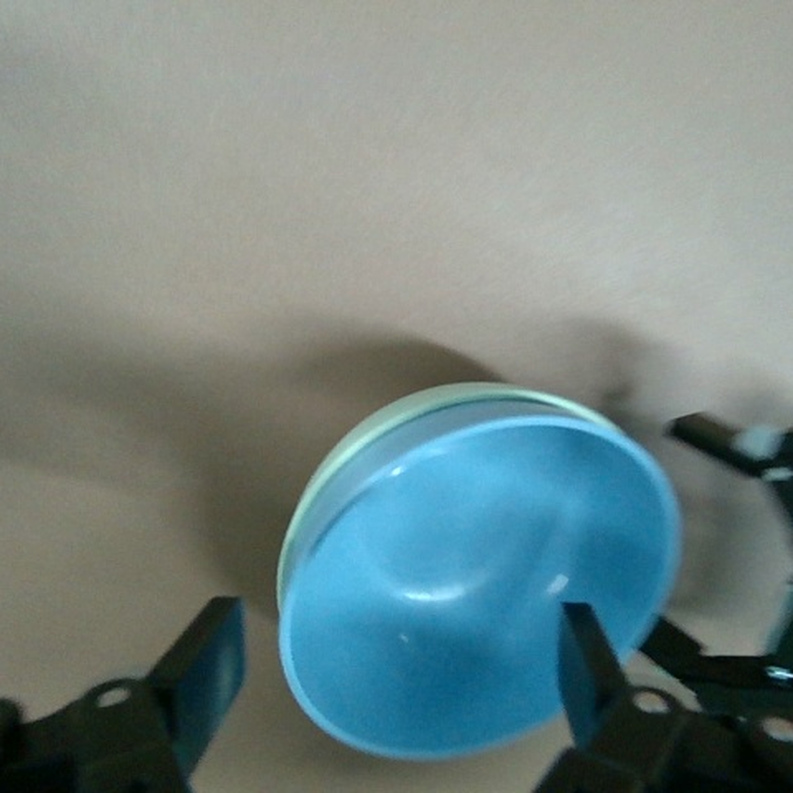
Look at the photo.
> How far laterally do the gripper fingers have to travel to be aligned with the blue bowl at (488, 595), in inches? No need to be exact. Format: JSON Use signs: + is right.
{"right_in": 1}
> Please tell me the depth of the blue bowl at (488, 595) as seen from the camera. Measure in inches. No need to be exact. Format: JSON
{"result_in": 10}
